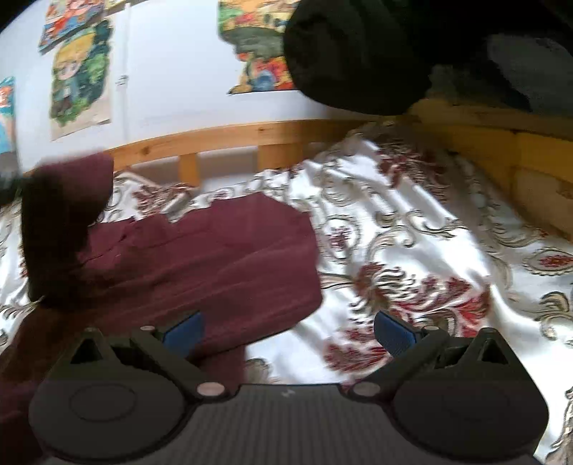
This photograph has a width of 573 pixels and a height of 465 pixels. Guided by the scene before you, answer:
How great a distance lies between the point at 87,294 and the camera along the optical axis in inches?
10.85

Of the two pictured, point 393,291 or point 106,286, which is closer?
point 393,291

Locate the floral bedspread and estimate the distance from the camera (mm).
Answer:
(412, 250), 263 mm

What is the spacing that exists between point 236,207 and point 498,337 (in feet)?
1.252

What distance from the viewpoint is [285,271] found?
0.942ft

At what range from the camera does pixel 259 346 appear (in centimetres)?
21.4

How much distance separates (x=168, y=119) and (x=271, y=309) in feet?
1.934

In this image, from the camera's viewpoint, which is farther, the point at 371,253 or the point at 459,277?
the point at 371,253

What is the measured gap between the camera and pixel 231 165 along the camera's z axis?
59.1 cm

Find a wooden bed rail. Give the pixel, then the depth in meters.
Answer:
(222, 140), 0.546 meters

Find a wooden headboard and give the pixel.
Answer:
[519, 161]

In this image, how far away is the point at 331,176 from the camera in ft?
1.349

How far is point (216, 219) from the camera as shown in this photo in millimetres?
390

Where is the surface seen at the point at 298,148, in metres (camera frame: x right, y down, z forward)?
(0.018, -0.228, 0.567)

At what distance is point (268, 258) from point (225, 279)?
0.184 feet

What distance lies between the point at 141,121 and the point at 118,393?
2.381 feet

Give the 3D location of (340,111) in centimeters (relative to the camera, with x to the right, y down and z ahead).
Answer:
(12.6, -34.5, 59.1)

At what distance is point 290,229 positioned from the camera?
0.350m

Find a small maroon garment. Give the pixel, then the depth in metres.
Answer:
(222, 250), 0.334 metres

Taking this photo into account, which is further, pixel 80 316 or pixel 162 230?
pixel 162 230

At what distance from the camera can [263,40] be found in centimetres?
50.9
